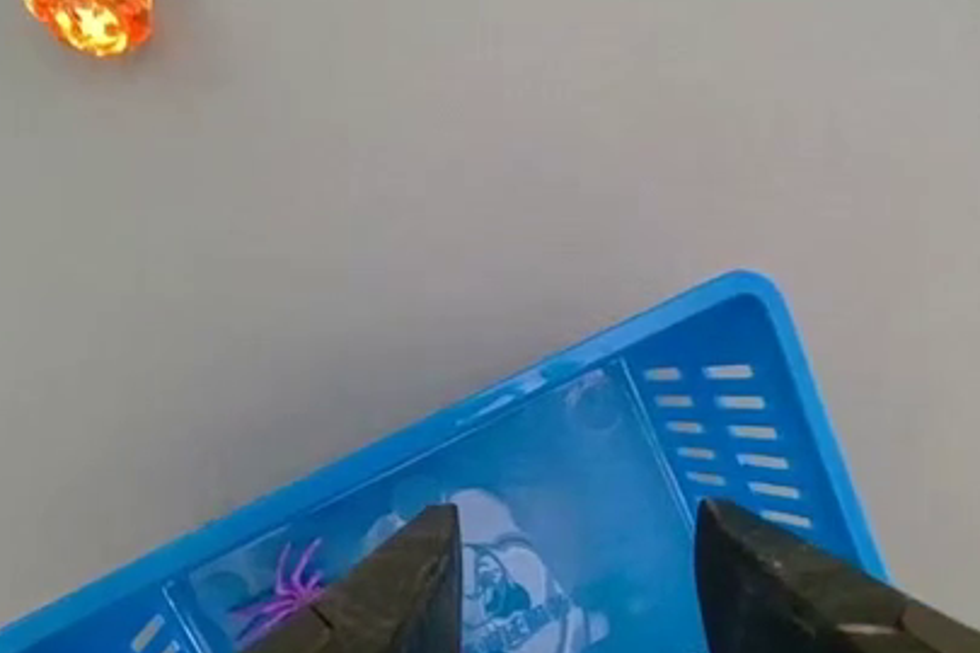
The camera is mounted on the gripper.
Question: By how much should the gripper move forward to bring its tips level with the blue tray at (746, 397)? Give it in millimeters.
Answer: About 57 mm.

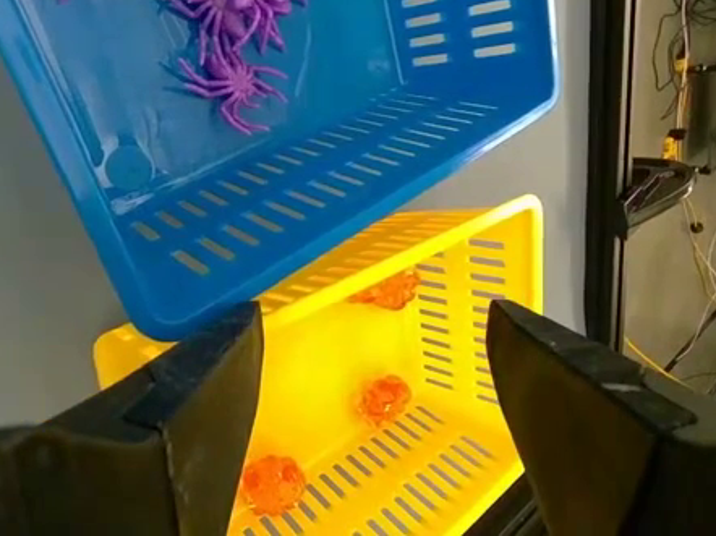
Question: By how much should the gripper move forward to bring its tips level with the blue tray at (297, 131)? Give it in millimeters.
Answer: About 81 mm.

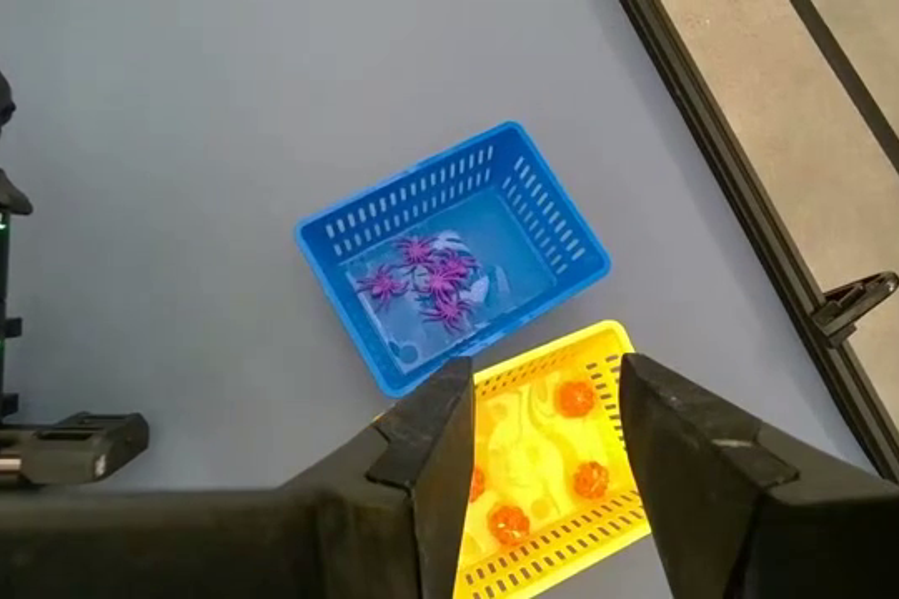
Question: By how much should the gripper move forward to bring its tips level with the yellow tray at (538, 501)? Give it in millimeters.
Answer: About 170 mm.

